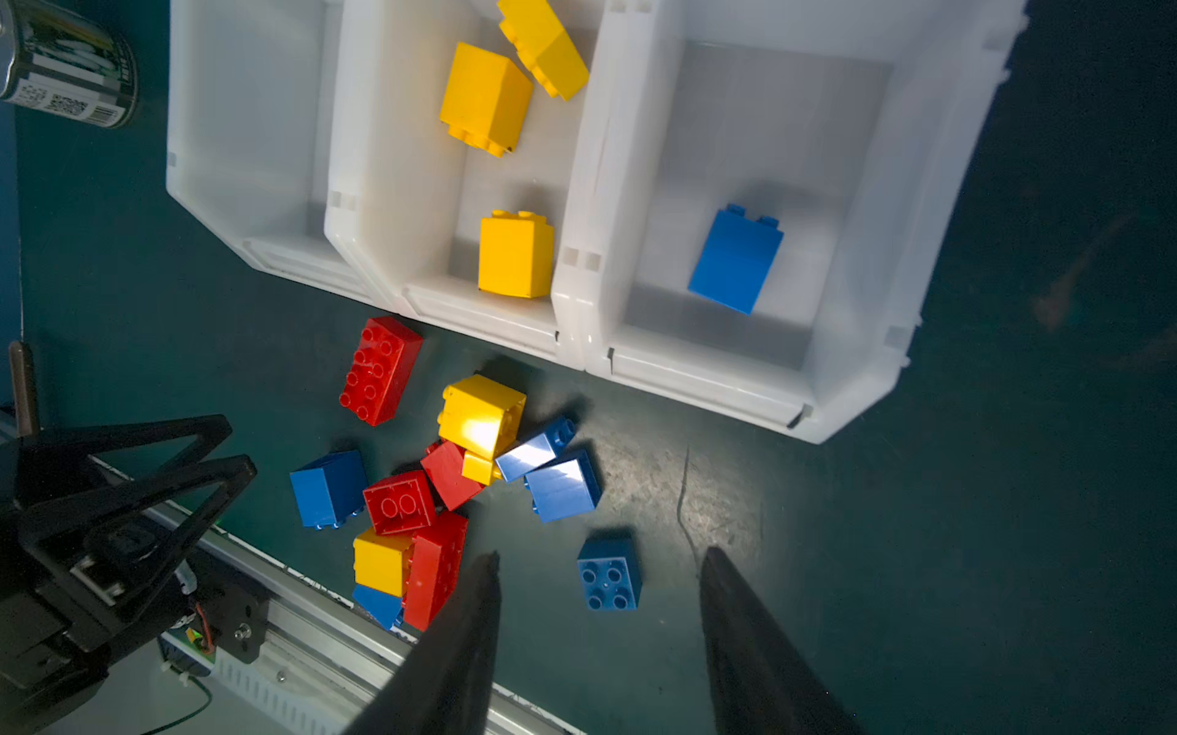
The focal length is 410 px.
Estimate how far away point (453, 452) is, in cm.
27.1
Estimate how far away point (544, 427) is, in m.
0.255
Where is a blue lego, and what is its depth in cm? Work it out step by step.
Pixel: (742, 246)
Edges: (705, 244), (768, 270)
Span in pixels = √((768 - 705)² + (270 - 244)²) = 68 px
True span ≈ 3.1 cm
Distance from the camera = focal length × true span / span in pixels = 410 × 3.1 / 68 = 18.7 cm
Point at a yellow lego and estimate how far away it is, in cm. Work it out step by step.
Pixel: (488, 87)
Edges: (446, 89), (526, 113)
Span in pixels = √((526 - 446)² + (113 - 89)²) = 84 px
True span ≈ 4.4 cm
Distance from the camera = focal length × true span / span in pixels = 410 × 4.4 / 84 = 21.5 cm
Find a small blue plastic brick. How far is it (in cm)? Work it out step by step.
Pixel: (328, 483)
Edges: (322, 457), (341, 524)
Span in pixels = √((341 - 322)² + (524 - 457)²) = 70 px
True span ≈ 4.6 cm
Distance from the camera = focal length × true span / span in pixels = 410 × 4.6 / 70 = 26.9 cm
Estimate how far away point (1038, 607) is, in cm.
20.9
